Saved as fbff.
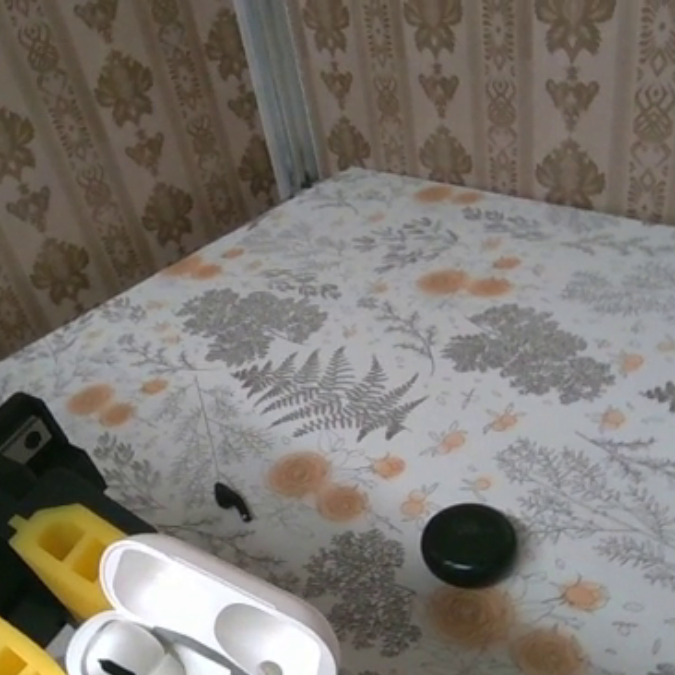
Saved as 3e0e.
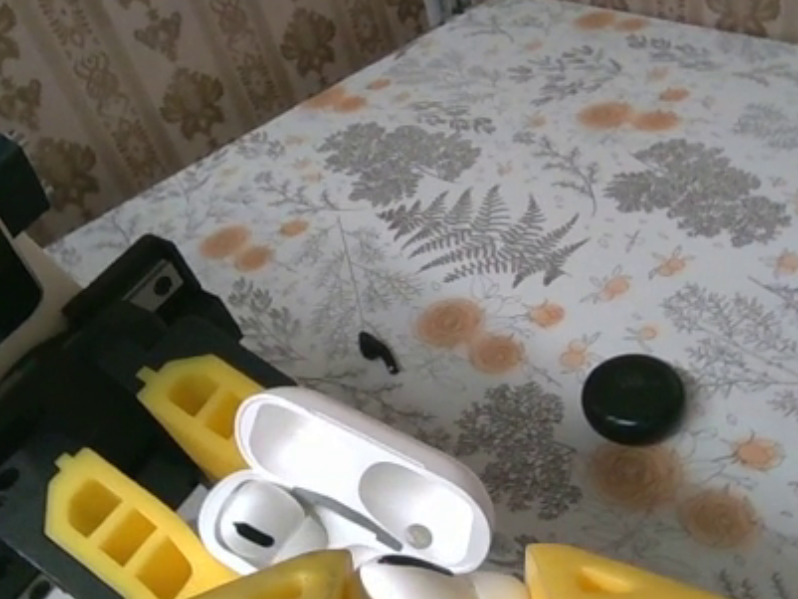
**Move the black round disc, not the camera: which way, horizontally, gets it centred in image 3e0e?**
Left

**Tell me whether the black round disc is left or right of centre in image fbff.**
Right

